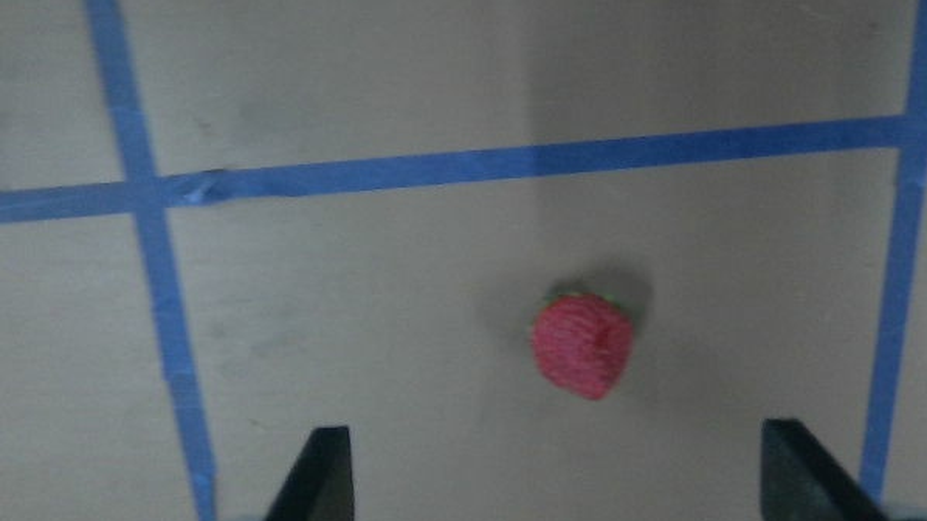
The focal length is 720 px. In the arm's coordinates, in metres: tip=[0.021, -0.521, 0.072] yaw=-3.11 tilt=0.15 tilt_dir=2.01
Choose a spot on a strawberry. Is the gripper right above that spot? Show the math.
Strawberry: pixel (580, 334)
Where the gripper would land: (526, 322)
Gap right in the image ≈ 0.014 m
Gap up in the image ≈ 0.003 m
Image right, in the arm's axes = (cos(yaw), sin(yaw)) = (cos(-3.11), sin(-3.11)) = (-1.000, -0.032)
Image up, in the arm's axes = (-sin(yaw), cos(yaw)) = (0.032, -1.000)
Move = gap right × image right + gap up × image up = 0.014 × (-1.000, -0.032) + 0.003 × (0.032, -1.000) = (-0.014, -0.003) m
New position = tip + move = (0.021, -0.521) + (-0.014, -0.003) = (0.007, -0.524) m
Distance to move = √((-0.014)² + (-0.003)²) = 0.014 m
Lined up (within 0.02 m)? 0.014 < 0.02, so yes
